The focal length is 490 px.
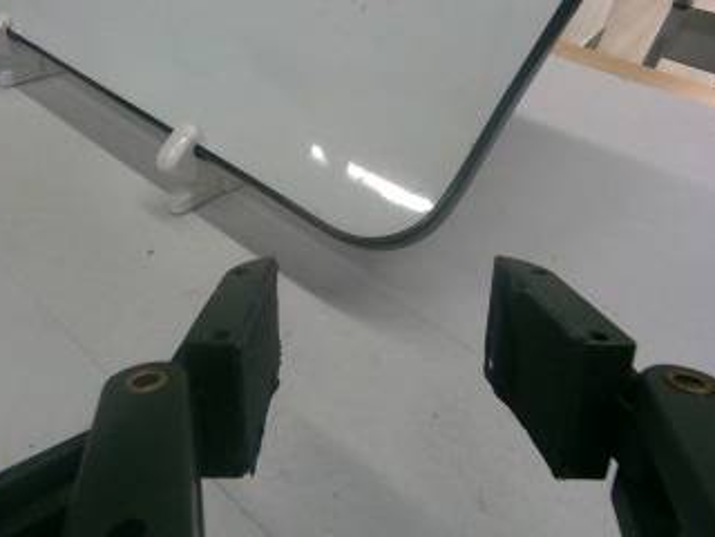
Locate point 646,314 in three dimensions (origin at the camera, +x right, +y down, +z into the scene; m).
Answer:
(0.120, 0.019, 0.204)

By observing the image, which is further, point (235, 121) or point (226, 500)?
point (235, 121)

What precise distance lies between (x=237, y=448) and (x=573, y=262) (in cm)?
18.9

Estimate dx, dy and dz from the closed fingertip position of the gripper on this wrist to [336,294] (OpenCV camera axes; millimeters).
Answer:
(-14, 4, 84)

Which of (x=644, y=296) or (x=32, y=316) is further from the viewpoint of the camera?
(x=644, y=296)

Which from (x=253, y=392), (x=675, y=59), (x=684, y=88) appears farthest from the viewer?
(x=675, y=59)

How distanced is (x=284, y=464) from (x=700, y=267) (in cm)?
20.6

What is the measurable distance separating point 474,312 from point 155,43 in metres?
0.191

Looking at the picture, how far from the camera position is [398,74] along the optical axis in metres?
0.180

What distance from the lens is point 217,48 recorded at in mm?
212

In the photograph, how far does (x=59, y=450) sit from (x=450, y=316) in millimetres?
152

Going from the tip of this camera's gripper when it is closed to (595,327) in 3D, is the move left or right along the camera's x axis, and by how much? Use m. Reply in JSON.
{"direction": "right", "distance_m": 0.031}

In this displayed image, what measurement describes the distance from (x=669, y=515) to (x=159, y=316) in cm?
16.5

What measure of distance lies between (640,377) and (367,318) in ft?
0.410

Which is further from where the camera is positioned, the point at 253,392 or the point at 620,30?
the point at 620,30

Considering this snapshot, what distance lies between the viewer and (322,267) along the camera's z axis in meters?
0.206

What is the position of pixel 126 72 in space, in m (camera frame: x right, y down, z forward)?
(-0.111, -0.094, 0.229)

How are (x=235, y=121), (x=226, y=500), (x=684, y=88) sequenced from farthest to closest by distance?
(x=684, y=88) > (x=235, y=121) > (x=226, y=500)

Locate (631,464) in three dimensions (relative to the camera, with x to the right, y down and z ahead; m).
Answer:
(0.038, 0.027, 0.069)

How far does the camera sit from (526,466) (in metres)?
0.154

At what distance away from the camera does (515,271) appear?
0.093 meters

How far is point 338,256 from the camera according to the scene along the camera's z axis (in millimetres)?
211

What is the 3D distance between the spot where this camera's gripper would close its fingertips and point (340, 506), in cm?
6.9

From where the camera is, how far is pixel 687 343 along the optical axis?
0.196 m

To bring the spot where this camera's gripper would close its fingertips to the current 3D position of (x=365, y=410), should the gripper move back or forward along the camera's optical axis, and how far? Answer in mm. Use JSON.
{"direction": "forward", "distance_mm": 50}

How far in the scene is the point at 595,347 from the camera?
0.231 feet

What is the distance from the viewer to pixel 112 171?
9.40 inches
